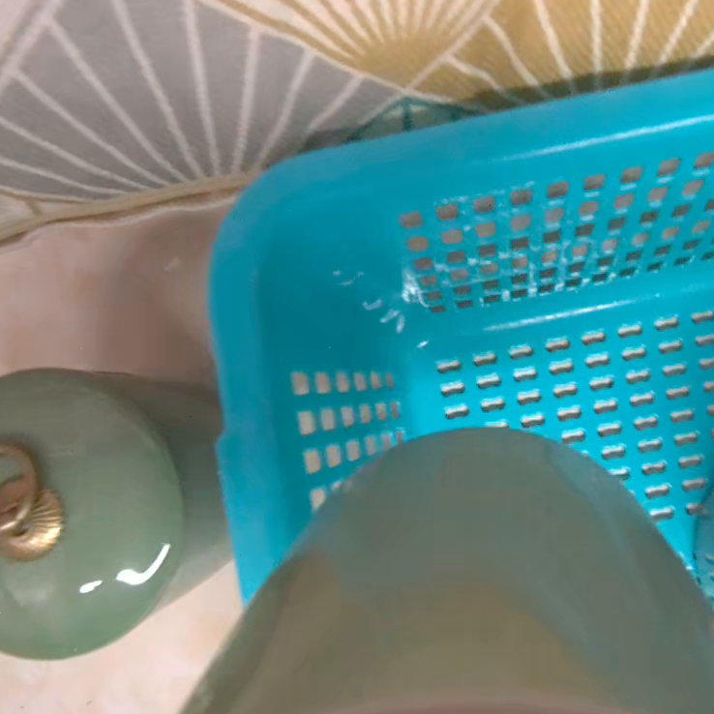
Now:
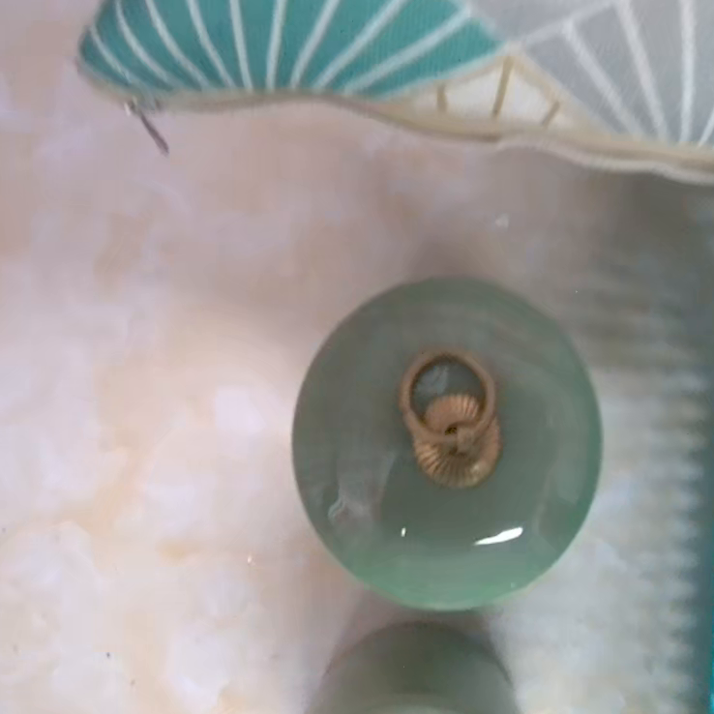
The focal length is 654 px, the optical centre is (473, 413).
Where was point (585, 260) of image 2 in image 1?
hidden
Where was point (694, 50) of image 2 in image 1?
[85, 125]
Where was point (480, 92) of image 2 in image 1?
out of view
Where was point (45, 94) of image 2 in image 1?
out of view
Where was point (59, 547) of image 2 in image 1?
out of view
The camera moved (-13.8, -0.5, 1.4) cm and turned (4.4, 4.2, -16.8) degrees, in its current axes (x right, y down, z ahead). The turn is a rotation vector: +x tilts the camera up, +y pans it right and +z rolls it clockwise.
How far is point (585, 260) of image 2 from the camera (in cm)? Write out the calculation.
Same point in image 1: hidden, so can't triangulate
Estimated depth: about 25.5 cm
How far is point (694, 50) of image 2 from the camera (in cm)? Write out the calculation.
Same point in image 1: (85, 125)
Lens distortion: small, but non-square pixels can throw off triangulation
Estimated depth: about 15.0 cm
